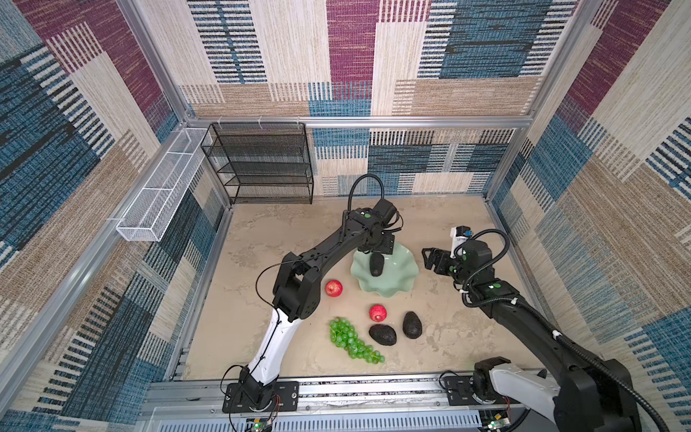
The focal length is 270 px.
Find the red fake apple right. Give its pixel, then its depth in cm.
(378, 313), 84.7 cm
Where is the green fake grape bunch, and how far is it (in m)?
(343, 335), 0.812 m
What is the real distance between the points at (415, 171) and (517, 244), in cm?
50.1
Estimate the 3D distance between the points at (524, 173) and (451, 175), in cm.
27.2
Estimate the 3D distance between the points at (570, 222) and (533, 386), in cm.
52.4
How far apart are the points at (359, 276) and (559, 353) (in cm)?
59.7
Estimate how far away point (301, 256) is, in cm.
58.8
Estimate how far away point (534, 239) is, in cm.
98.3
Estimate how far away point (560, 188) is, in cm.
85.6
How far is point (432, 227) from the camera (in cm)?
113.0
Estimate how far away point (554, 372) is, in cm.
45.9
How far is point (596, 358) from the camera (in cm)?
43.6
